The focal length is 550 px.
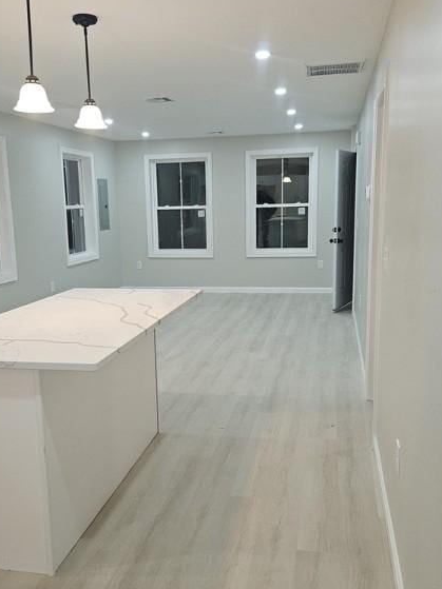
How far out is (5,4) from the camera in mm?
2746

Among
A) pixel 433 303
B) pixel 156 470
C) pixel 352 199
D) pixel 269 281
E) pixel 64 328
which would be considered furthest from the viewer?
pixel 269 281

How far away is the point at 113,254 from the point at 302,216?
118 inches

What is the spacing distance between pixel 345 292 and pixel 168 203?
331 cm

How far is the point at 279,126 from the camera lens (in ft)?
24.4

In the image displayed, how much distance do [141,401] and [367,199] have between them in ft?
8.44

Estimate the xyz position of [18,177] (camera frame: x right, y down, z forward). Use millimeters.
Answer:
(-2232, -1287, 6075)

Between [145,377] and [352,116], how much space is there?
15.4 feet

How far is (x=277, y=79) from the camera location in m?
4.55

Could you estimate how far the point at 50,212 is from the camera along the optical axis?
6.74 metres

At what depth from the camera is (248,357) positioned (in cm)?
520

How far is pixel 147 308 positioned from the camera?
2.93 metres

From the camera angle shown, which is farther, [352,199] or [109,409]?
[352,199]

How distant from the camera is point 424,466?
5.20ft

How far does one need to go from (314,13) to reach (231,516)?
2.61m

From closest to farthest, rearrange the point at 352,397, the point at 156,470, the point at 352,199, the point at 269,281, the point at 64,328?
1. the point at 64,328
2. the point at 156,470
3. the point at 352,397
4. the point at 352,199
5. the point at 269,281

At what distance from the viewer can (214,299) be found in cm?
818

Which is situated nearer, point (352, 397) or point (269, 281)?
point (352, 397)

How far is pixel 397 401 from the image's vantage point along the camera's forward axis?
7.40 feet

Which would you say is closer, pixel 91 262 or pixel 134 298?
pixel 134 298

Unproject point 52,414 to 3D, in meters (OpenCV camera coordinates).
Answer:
(-0.67, 0.48, 2.17)

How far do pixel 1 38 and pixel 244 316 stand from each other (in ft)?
14.5

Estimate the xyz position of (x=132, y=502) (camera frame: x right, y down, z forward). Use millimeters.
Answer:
(-439, 1029, 2699)
